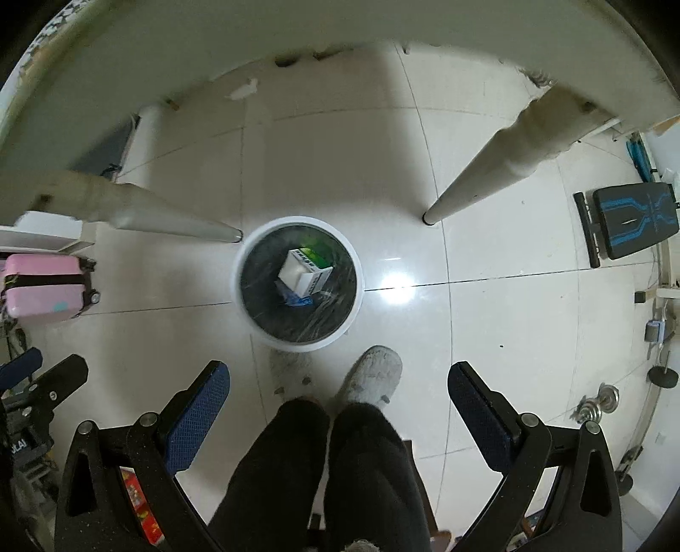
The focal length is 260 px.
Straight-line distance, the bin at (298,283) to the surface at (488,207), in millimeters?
607 mm
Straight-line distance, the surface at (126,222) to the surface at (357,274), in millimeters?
390 mm
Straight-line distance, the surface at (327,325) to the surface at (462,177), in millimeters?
385 mm
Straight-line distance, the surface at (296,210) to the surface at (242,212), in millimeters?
168 mm
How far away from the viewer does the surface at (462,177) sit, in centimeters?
39.0 cm
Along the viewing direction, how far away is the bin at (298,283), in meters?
0.590 m
